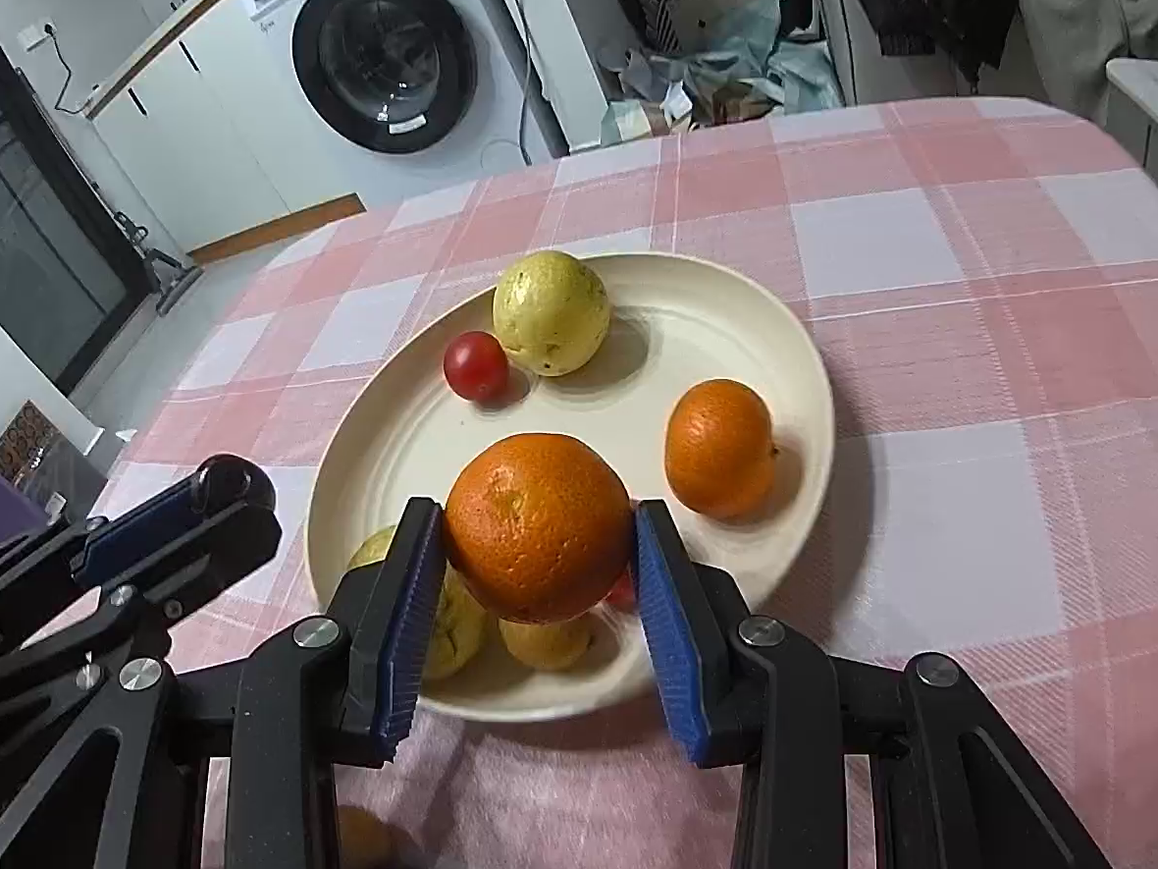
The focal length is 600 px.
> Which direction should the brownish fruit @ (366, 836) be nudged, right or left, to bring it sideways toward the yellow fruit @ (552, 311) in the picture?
right
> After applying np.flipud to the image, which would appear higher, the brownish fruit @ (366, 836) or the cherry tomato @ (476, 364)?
the brownish fruit
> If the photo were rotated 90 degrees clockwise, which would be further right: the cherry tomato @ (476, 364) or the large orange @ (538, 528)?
the cherry tomato
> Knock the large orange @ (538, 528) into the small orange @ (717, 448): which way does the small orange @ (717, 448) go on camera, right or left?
right
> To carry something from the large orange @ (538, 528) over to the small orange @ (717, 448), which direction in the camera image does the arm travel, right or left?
right
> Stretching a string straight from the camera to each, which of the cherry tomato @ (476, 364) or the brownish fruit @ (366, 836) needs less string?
the brownish fruit
